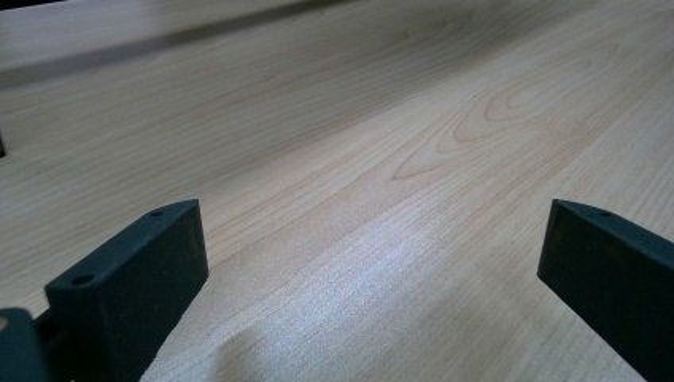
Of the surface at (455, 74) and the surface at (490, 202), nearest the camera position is the surface at (490, 202).
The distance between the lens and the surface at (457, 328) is 14.0 cm.
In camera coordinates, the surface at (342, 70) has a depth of 32.7 cm.
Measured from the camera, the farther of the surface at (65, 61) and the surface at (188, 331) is the surface at (65, 61).
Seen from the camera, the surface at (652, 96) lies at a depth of 29.1 cm.
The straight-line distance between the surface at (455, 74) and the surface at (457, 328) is 25.5 cm.
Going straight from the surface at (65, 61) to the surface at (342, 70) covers 27.5 cm.
